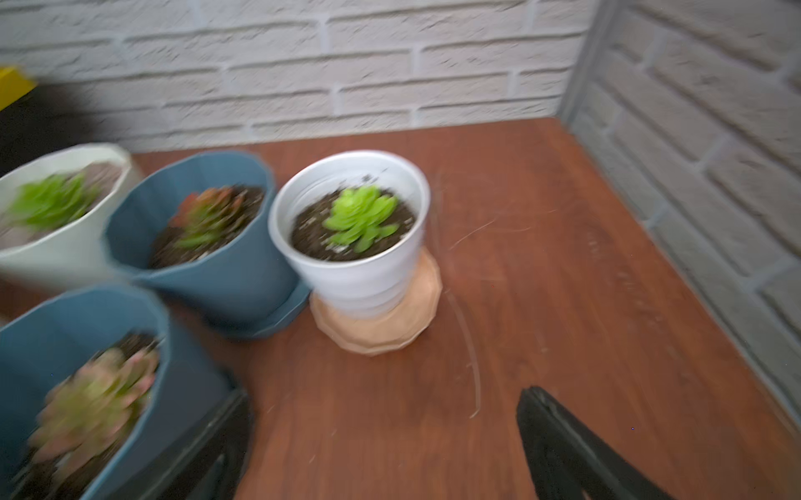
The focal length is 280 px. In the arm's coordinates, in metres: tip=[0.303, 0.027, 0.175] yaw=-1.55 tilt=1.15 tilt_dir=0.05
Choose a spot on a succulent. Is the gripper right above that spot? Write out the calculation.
Succulent: pixel (363, 209)
Going straight down, the gripper lands at: (404, 455)
Offset right in the picture ~ -0.026 m
Offset up in the picture ~ 0.151 m
Picture right, in the arm's axes = (cos(yaw), sin(yaw)) = (cos(-1.55), sin(-1.55)) = (0.021, -1.000)
Picture up, in the arm's axes = (-sin(yaw), cos(yaw)) = (1.000, 0.021)
Move = offset right * picture right + offset up * picture up = -0.026 * (0.021, -1.000) + 0.151 * (1.000, 0.021) = (0.150, 0.029) m
Goal = tip + move = (0.303, 0.027) + (0.150, 0.029) = (0.453, 0.056) m
Distance to move = sqrt(0.150**2 + 0.029**2) = 0.153 m
Lined up (within 0.02 m)? 0.153 >= 0.02, so no
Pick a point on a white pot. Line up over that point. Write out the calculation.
White pot: pixel (363, 287)
Going straight down, the gripper lands at: (404, 455)
Offset right in the picture ~ -0.027 m
Offset up in the picture ~ 0.095 m
Picture right, in the arm's axes = (cos(yaw), sin(yaw)) = (cos(-1.55), sin(-1.55)) = (0.021, -1.000)
Picture up, in the arm's axes = (-sin(yaw), cos(yaw)) = (1.000, 0.021)
Move = offset right * picture right + offset up * picture up = -0.027 * (0.021, -1.000) + 0.095 * (1.000, 0.021) = (0.094, 0.029) m
Goal = tip + move = (0.303, 0.027) + (0.094, 0.029) = (0.397, 0.056) m
Distance to move = sqrt(0.094**2 + 0.029**2) = 0.098 m
Lined up to begin with (within 0.02 m)? 0.098 >= 0.02, so no
